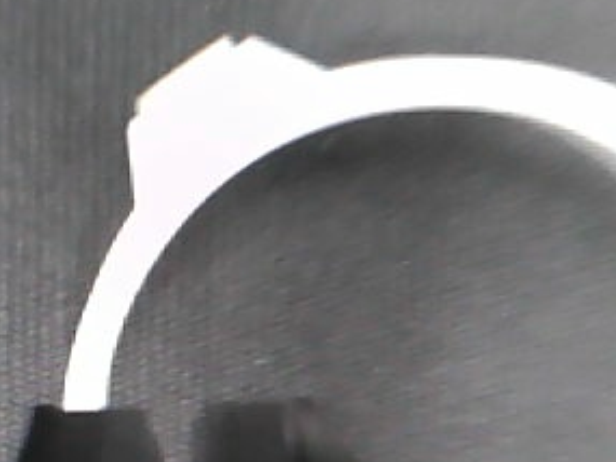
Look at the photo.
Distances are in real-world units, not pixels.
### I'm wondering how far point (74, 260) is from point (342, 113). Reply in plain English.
As the crow flies, point (342, 113) to point (74, 260) is 2.0 inches.

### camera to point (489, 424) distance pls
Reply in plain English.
The estimated depth of point (489, 424) from the camera is 7.5 inches.

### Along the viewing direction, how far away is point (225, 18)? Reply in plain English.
As far as I can tell, point (225, 18) is 6.8 inches from the camera.

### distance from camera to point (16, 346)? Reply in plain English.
The picture puts point (16, 346) at a depth of 7.1 inches.

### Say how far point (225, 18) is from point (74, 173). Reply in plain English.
The distance from point (225, 18) to point (74, 173) is 1.4 inches.

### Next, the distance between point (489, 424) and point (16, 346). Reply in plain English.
The segment joining point (489, 424) and point (16, 346) has a length of 3.2 inches.

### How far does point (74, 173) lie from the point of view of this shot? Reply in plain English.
Seen from the camera, point (74, 173) lies at a depth of 6.9 inches.

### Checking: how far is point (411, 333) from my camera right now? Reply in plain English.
The camera is separated from point (411, 333) by 7.3 inches.

